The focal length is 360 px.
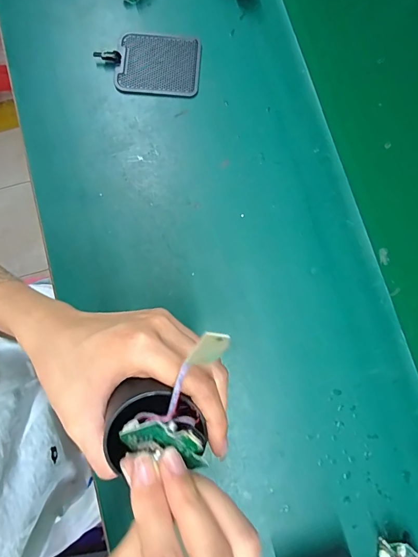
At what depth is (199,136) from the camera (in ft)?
1.316

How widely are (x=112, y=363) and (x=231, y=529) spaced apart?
3.65 inches

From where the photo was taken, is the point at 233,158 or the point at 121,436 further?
the point at 233,158

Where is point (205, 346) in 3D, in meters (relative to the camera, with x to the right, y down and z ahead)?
(-0.002, 0.031, 0.178)

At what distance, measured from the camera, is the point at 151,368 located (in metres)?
0.198

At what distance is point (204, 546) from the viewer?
0.155 m

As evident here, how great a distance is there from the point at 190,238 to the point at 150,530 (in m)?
0.280

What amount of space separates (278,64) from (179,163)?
0.579ft

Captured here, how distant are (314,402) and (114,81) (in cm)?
41.7

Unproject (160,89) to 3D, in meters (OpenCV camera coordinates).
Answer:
(-0.057, -0.225, 0.403)

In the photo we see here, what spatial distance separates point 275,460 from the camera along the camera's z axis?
393 mm

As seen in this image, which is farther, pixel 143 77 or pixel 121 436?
pixel 143 77

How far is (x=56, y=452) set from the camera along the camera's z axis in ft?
1.076

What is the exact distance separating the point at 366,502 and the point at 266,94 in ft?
1.457

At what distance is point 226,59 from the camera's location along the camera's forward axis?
42.0cm

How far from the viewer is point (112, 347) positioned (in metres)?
0.203

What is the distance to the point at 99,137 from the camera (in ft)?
1.287

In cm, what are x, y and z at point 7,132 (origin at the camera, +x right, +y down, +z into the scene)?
(-69.4, -50.2, 114.6)

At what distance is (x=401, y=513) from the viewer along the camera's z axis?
15.71 inches

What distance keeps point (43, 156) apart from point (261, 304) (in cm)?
29.3
